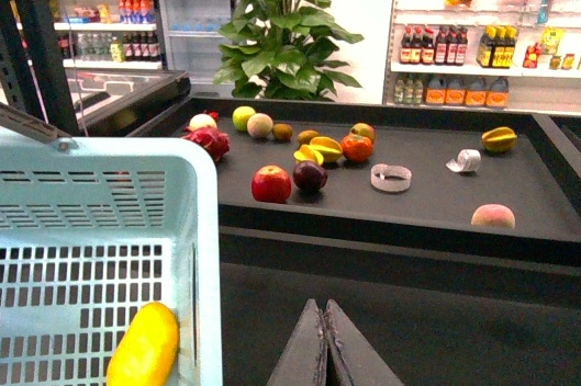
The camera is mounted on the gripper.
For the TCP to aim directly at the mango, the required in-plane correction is 146 millimeters to the left and 292 millimeters down.
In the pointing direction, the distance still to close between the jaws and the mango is 238 millimeters.
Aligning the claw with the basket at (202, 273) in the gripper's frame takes 68 millimeters to the left and 153 millimeters down.
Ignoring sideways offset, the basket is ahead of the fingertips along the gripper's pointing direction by 209 millimeters.
